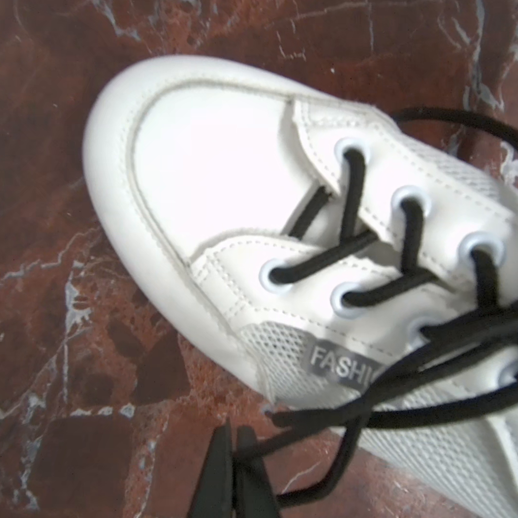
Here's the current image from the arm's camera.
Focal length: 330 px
### With the gripper camera fixed, should the shoe at pixel (x=403, y=297) be shifted right or left to centre it horizontally?
[a] left
[b] right
a

### In this photo, which way must the top eyelet at pixel (x=349, y=143) travel vertically to reach the shoe at pixel (x=403, y=297): up or down?
[a] down
[b] up
a

### Gripper fixed: must the top eyelet at pixel (x=349, y=143) move left to align with it?
[a] Yes
[b] No
a

